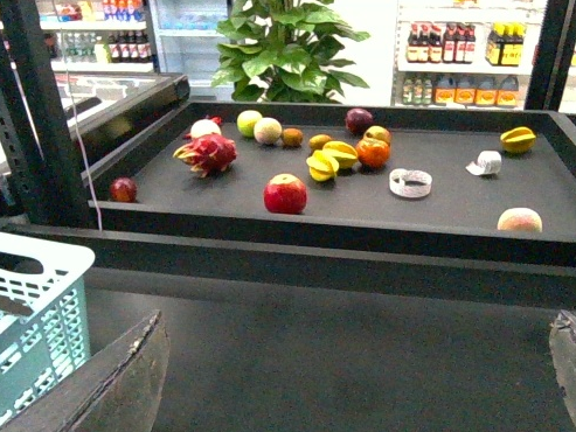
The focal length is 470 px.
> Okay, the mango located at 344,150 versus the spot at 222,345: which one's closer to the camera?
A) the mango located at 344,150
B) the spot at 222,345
B) the spot at 222,345
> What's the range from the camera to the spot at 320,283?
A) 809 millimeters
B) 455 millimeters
A) 809 millimeters
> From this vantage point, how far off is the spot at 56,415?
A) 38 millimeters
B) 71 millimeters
B) 71 millimeters
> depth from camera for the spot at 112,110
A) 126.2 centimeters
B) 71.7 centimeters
A) 126.2 centimeters
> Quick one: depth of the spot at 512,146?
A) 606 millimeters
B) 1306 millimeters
B) 1306 millimeters
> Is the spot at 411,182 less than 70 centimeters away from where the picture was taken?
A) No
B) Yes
A) No
